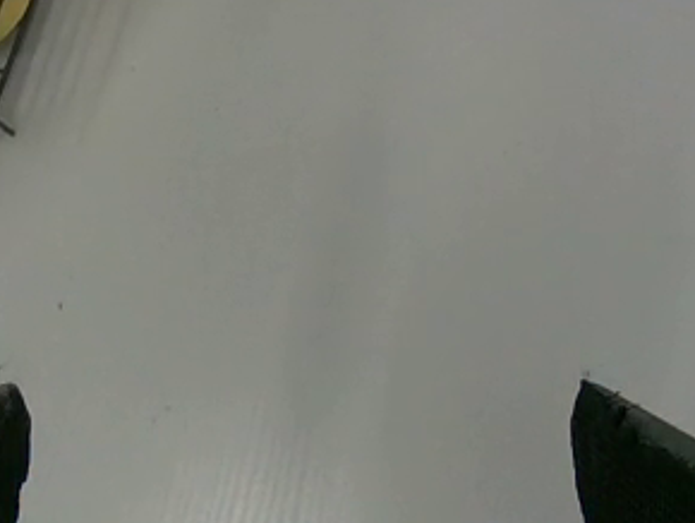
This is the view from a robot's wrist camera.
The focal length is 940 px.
Checking: how far is the spot at (463, 176) from my camera right now? A rough figure will do.

18 in.

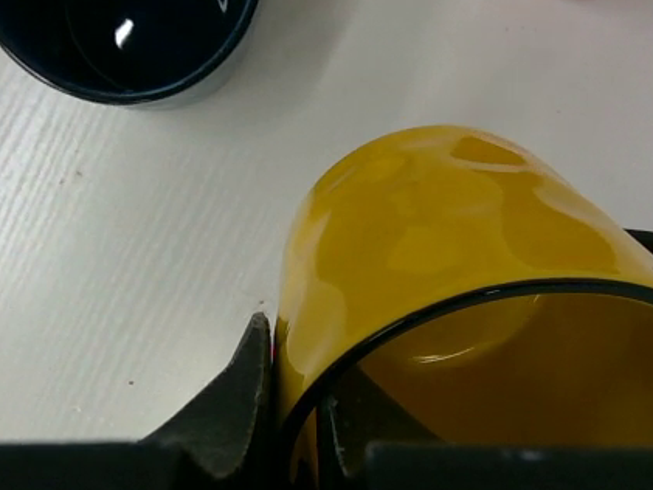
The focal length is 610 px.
Checking: how far is the spot at (242, 304) from my camera right now? A rough figure will do.

11 in.

